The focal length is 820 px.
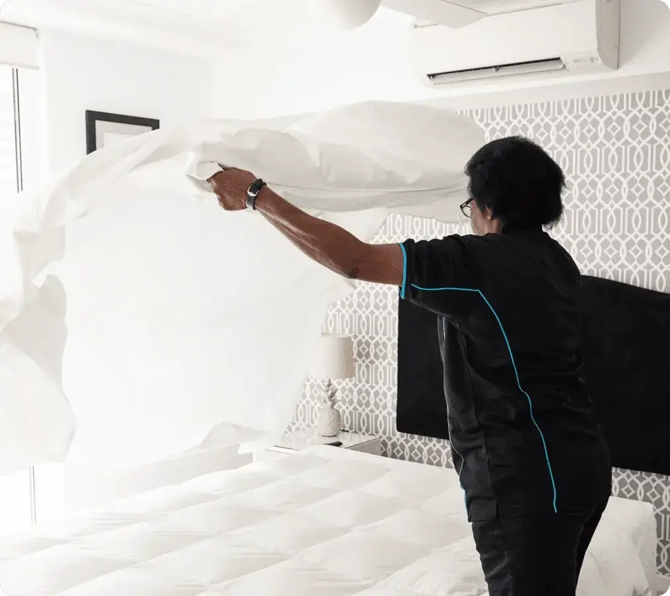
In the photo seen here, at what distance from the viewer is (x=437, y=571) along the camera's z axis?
241 cm

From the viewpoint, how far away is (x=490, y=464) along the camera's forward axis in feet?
5.57

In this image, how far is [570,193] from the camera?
3.59 metres

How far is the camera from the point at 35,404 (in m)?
1.63

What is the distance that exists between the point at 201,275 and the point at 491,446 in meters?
0.95

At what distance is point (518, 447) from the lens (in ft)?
5.53

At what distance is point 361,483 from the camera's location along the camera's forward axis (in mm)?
3396

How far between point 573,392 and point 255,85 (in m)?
3.38

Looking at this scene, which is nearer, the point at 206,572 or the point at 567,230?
the point at 206,572

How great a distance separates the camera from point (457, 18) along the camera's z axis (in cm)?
341

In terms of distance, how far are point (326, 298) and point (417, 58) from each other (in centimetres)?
167

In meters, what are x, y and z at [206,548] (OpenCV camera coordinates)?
(-0.41, 0.80, 2.61)

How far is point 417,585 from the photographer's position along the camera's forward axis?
235cm

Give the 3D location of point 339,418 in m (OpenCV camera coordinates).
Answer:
(0.03, 0.63, 4.27)

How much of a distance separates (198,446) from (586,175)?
2.15m

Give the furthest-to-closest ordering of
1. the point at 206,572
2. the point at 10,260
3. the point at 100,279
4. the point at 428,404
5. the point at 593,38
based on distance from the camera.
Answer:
the point at 428,404 → the point at 593,38 → the point at 206,572 → the point at 100,279 → the point at 10,260

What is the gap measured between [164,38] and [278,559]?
9.18 feet

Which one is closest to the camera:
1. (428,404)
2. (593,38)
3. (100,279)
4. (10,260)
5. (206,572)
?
(10,260)

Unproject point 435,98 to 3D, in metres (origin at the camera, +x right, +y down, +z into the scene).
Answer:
(0.49, -0.96, 3.95)

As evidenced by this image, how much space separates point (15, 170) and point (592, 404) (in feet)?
10.2

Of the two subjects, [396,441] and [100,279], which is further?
[396,441]

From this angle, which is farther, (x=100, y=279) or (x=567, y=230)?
(x=567, y=230)

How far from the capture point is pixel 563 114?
3.57 metres
